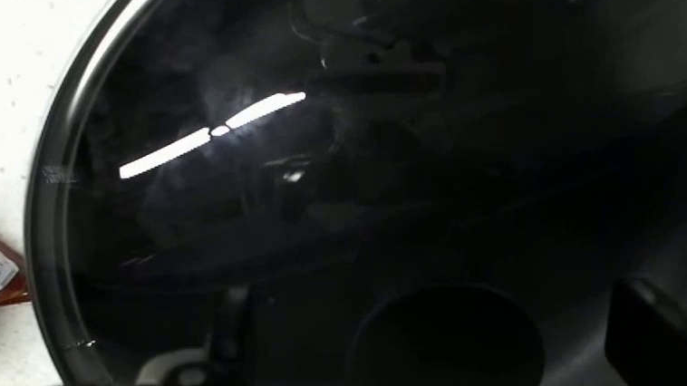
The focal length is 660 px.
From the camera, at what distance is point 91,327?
0.841 ft

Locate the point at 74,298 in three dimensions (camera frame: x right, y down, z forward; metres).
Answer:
(-0.105, 0.041, 0.250)

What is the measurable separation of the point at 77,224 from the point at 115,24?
0.078m

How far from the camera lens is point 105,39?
0.208 m

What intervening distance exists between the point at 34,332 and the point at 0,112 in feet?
0.357

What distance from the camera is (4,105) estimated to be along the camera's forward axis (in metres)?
0.273

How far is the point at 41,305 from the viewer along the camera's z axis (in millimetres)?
241

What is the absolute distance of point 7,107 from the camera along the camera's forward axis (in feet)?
0.898

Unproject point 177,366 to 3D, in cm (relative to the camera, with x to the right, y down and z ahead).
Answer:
(-2.9, 3.1, 11.3)

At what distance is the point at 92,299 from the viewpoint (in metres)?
0.254

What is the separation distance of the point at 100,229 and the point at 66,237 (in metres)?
0.013

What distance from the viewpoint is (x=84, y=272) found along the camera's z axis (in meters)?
0.250

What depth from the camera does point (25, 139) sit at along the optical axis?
10.98 inches

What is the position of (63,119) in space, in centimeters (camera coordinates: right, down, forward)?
(-9.3, -2.5, 21.7)

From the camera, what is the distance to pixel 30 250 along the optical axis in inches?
9.21
